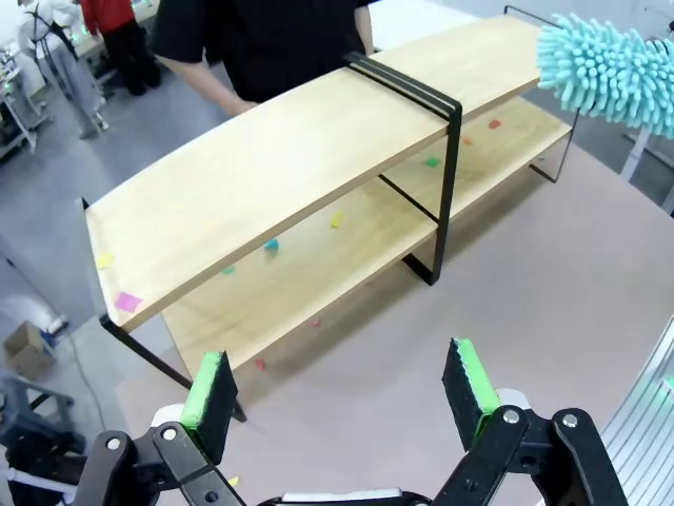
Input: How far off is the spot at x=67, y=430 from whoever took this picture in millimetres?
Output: 1375 millimeters
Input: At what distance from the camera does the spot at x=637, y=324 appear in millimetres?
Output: 553 millimeters
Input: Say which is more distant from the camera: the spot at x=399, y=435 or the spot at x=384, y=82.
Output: The spot at x=399, y=435
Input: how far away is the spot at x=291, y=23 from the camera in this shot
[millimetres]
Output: 705 millimeters
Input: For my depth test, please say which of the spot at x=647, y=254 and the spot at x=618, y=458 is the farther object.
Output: The spot at x=647, y=254
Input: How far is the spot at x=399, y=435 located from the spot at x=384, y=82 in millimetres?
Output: 496 millimeters
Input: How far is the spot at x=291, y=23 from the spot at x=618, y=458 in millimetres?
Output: 1023 millimeters
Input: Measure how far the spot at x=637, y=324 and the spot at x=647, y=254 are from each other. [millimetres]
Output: 183 millimeters
